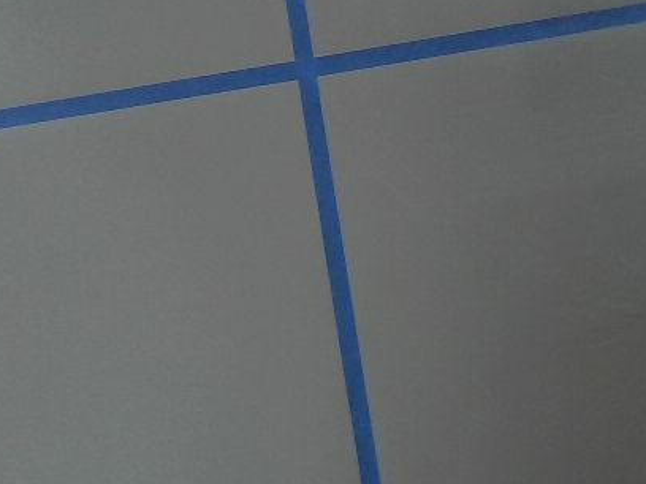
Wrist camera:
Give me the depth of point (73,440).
roughly 386 millimetres
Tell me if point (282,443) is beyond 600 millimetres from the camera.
no
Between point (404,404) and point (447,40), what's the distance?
roughly 190 millimetres
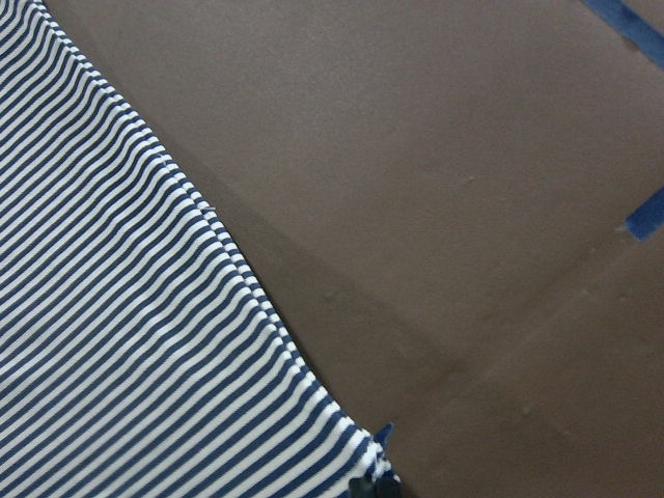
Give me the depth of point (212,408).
roughly 186 millimetres
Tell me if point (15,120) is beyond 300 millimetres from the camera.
no
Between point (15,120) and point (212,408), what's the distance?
roughly 177 millimetres
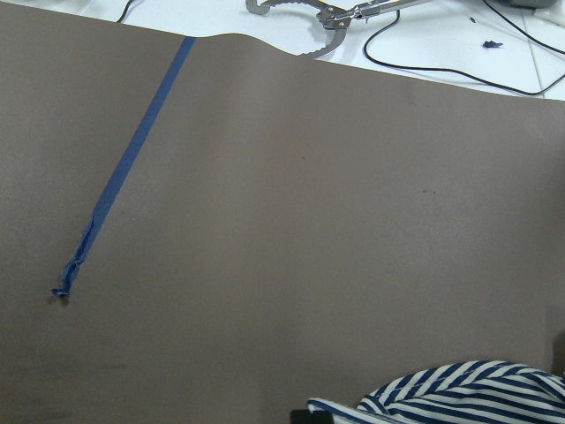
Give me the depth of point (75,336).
roughly 223 millimetres
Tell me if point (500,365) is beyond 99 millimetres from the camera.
yes
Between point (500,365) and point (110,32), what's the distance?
roughly 395 millimetres
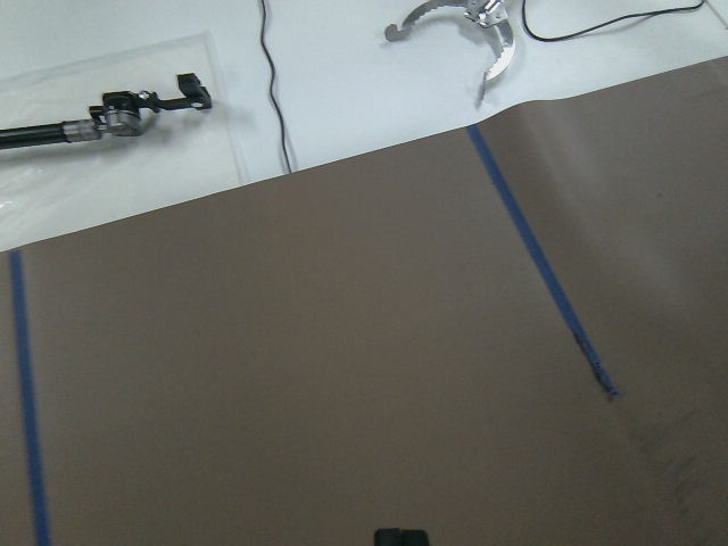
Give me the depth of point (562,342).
roughly 393 millimetres
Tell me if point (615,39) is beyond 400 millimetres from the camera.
yes
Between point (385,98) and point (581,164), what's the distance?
roughly 258 millimetres
